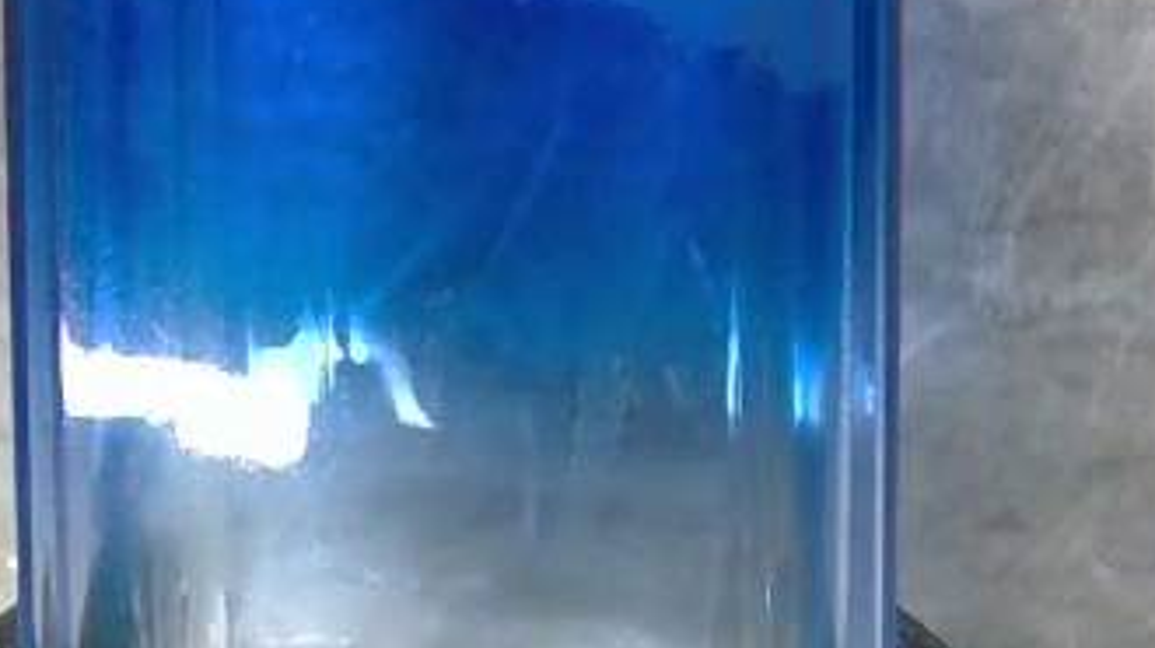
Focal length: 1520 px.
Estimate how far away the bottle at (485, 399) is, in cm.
9.9
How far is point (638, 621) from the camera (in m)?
0.099
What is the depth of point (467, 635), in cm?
10.0
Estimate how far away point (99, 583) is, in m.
0.100
